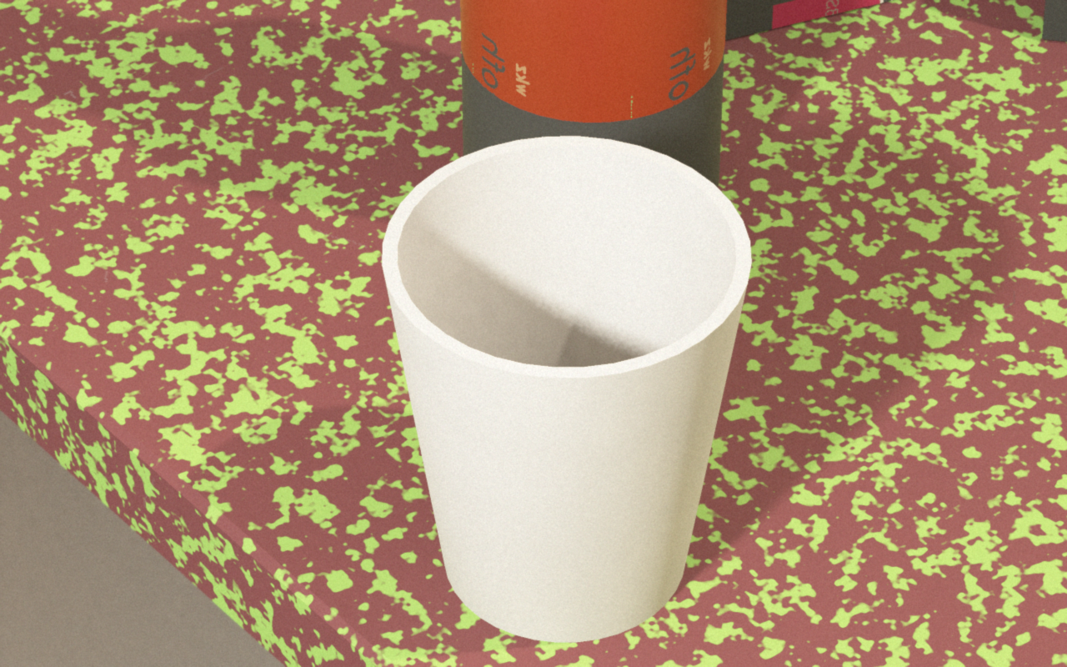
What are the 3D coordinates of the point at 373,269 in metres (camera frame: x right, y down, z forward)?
(-0.036, -0.015, 0.920)

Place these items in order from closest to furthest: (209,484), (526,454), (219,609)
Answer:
(526,454) → (209,484) → (219,609)

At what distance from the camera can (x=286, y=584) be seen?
2.780 feet

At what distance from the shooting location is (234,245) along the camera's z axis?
92.6 cm

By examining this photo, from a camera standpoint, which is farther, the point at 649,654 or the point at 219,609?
the point at 219,609

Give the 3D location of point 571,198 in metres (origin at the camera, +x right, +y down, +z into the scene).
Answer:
(0.008, -0.028, 0.827)

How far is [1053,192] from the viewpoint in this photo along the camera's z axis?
940 millimetres

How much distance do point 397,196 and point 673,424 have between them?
168mm

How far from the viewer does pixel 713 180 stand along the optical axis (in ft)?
3.061

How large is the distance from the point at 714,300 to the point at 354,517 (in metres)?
0.099

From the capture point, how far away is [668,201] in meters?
0.818

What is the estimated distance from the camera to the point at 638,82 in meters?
0.890

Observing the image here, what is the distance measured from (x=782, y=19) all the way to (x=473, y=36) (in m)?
0.112

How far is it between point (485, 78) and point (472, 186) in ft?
0.291

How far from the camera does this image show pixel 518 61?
0.890 meters

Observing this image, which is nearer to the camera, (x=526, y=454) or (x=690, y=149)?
(x=526, y=454)

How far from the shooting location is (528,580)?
818 mm
